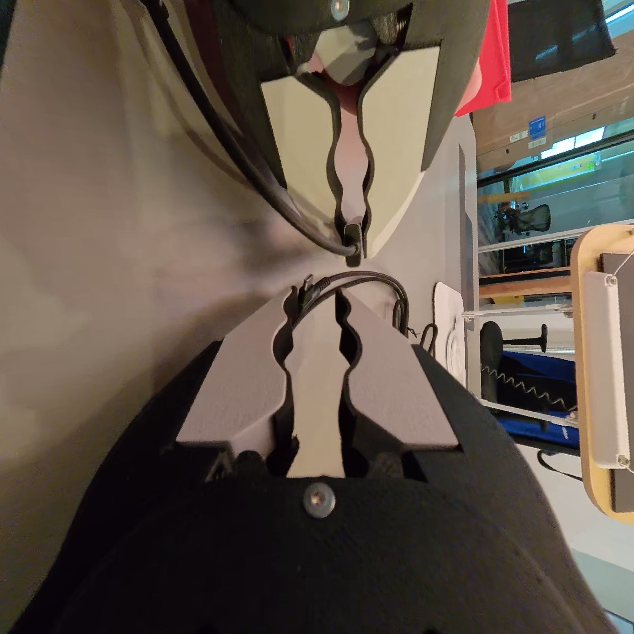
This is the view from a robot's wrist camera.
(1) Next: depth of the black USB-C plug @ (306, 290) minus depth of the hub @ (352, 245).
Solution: 4.2 centimeters
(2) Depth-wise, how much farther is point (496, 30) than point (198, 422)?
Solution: 15.3 centimeters
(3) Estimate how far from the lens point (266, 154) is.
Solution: 12.0 centimeters
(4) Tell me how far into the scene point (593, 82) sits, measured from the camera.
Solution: 253.7 centimeters
